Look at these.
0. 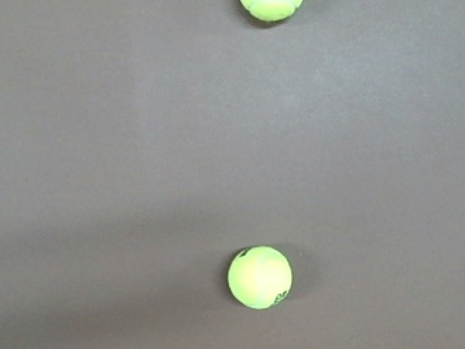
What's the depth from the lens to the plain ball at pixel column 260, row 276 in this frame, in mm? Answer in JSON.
{"estimate_mm": 574}
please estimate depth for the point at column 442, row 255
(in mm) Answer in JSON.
{"estimate_mm": 618}
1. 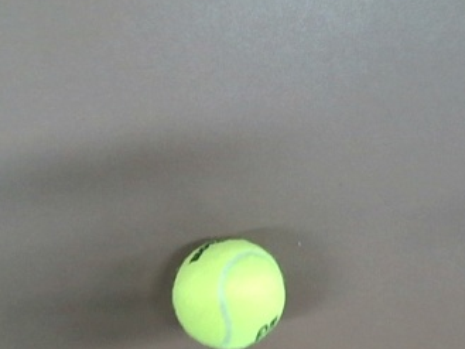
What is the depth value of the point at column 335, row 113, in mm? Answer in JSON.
{"estimate_mm": 343}
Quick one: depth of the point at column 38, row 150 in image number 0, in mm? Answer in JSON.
{"estimate_mm": 606}
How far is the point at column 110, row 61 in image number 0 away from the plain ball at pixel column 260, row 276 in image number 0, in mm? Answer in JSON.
{"estimate_mm": 279}
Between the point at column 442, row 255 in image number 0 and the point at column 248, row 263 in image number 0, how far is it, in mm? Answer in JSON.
{"estimate_mm": 228}
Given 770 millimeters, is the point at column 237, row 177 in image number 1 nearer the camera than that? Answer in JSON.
{"estimate": true}
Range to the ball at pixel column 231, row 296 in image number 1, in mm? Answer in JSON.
{"estimate_mm": 320}
